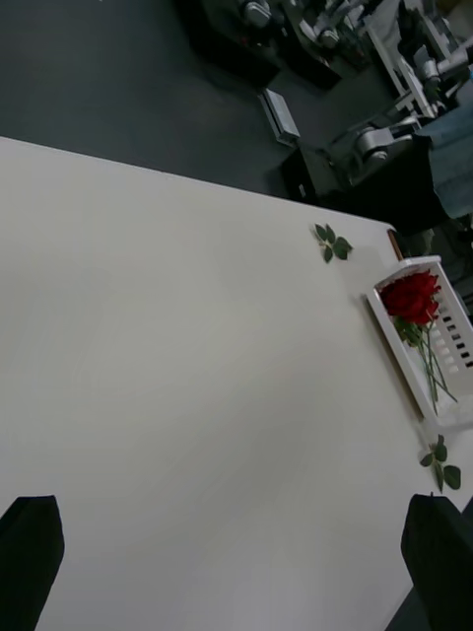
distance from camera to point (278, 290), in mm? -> Looks like 684 mm.
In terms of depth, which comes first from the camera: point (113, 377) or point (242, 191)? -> Point (113, 377) is nearer.
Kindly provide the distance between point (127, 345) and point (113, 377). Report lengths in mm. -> About 42 mm, straight-line.
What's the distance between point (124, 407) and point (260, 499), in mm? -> Looks like 211 mm.
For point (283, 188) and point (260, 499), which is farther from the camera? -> point (283, 188)
